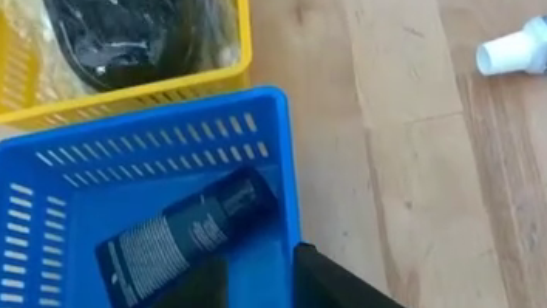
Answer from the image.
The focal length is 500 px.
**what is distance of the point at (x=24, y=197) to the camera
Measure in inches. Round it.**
10

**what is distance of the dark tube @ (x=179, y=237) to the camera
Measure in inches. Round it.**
9

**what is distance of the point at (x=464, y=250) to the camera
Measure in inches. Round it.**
9

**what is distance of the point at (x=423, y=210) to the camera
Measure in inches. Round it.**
10

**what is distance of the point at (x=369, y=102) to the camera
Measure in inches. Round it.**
11

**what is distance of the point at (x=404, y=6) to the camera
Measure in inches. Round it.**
11

